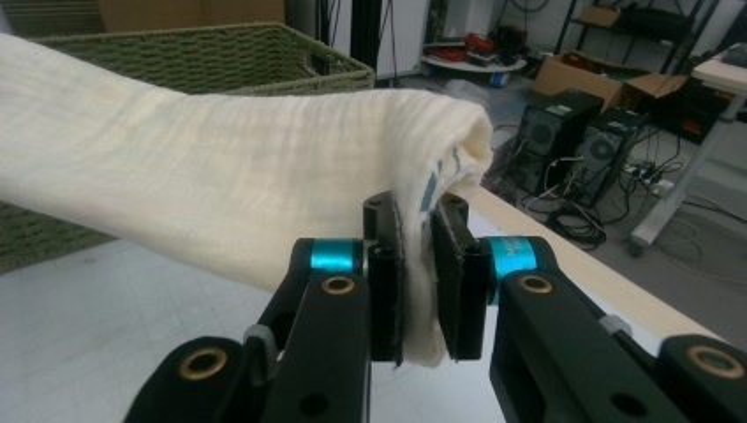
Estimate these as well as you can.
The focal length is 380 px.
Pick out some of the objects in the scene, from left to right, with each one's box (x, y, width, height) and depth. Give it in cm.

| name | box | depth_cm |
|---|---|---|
| green woven basket | [0, 23, 374, 250] | 60.9 |
| white desk | [372, 190, 343, 233] | 26.8 |
| cardboard box | [534, 53, 153, 56] | 214.2 |
| black metal shelf | [555, 0, 162, 74] | 227.6 |
| white desk | [631, 55, 116, 201] | 103.0 |

